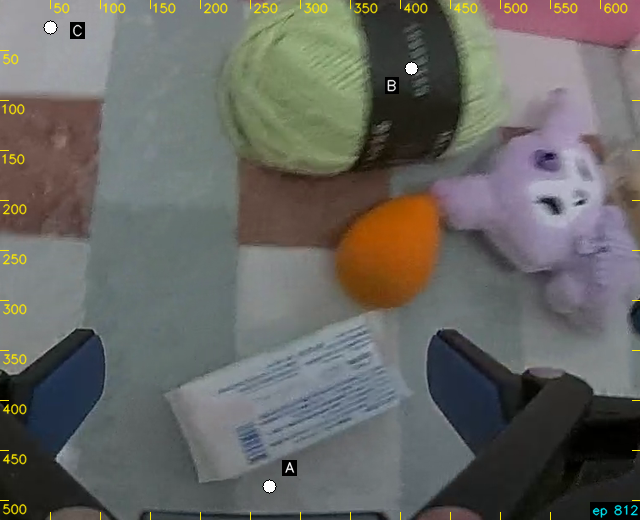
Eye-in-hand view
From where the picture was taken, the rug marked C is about 11.0 inches away.
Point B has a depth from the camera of 9.3 inches.
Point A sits 9.9 inches from the camera.
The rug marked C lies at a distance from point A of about 9.4 inches.
